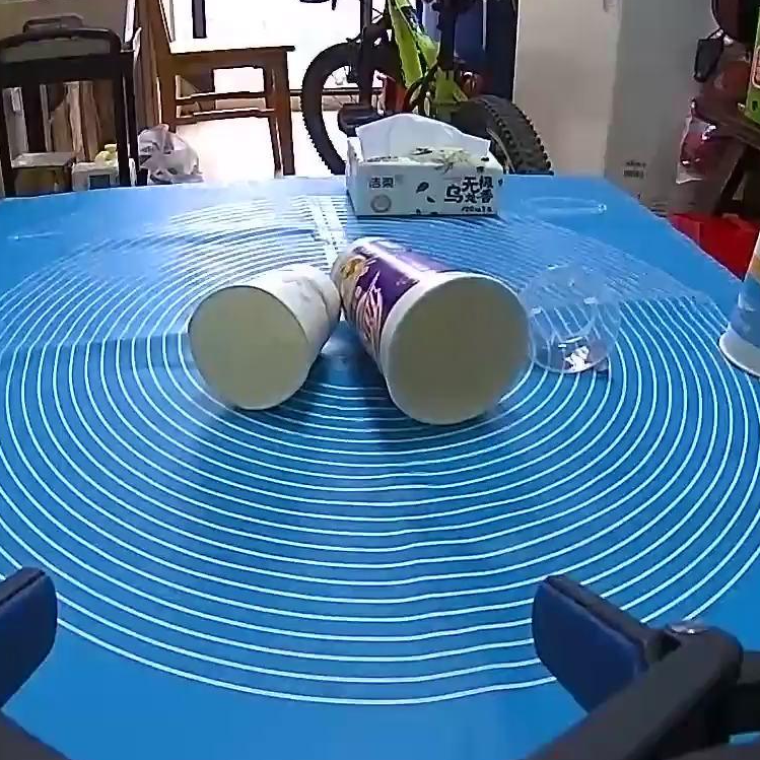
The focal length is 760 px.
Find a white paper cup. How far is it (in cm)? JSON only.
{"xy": [256, 334], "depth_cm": 39.1}
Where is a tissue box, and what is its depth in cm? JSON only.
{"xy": [402, 164], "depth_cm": 64.3}
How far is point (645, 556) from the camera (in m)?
0.309
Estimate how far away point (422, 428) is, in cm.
39.5
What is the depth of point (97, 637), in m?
0.280
